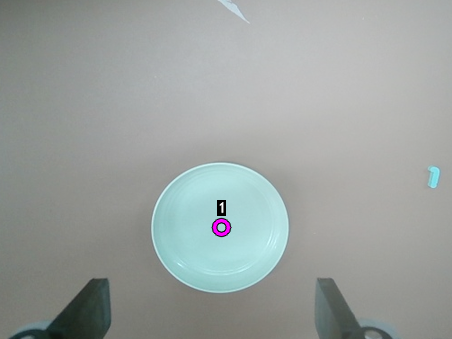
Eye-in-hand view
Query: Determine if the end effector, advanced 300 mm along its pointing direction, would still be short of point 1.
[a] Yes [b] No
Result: a
